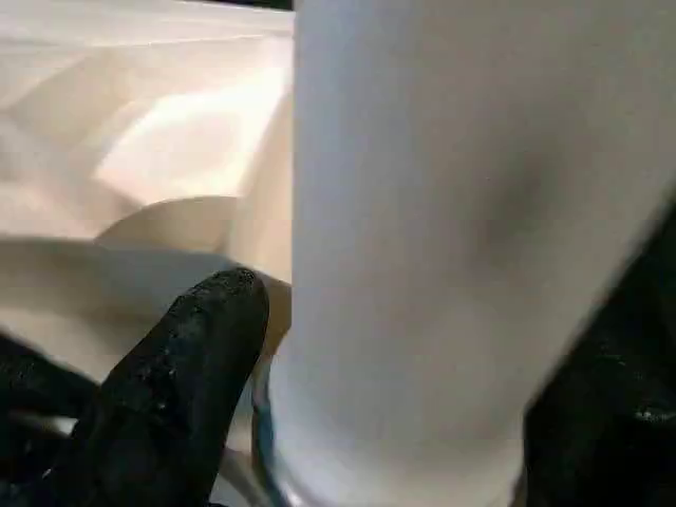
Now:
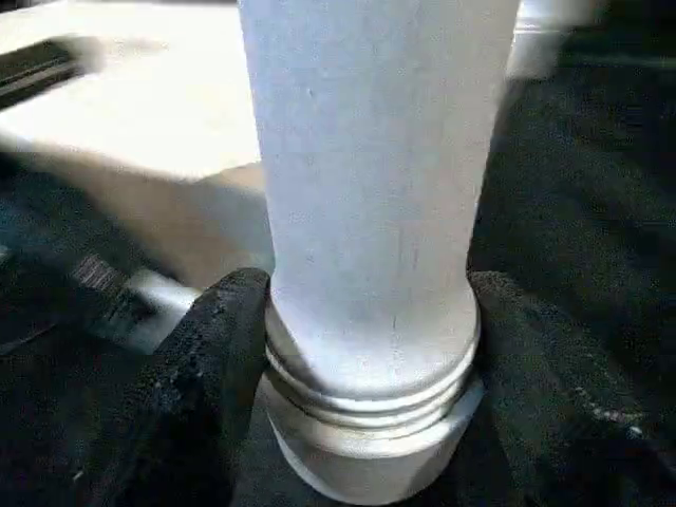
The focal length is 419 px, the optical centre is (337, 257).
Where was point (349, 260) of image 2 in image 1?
moved
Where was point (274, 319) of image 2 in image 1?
moved
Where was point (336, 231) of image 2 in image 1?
moved
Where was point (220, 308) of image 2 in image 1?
on the gripper
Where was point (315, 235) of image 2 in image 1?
moved
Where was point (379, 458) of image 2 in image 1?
out of view
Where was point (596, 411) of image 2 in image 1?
on the gripper
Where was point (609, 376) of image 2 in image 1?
on the gripper
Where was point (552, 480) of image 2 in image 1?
on the gripper
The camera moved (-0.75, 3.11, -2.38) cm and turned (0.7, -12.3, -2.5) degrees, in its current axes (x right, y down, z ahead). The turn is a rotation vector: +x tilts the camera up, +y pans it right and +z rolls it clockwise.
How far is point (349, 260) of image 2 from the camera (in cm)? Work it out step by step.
Same point in image 1: it moved, so can't triangulate
Depth: about 6.8 cm
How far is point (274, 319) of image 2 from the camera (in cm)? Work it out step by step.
Same point in image 1: it moved, so can't triangulate
Depth: about 8.8 cm
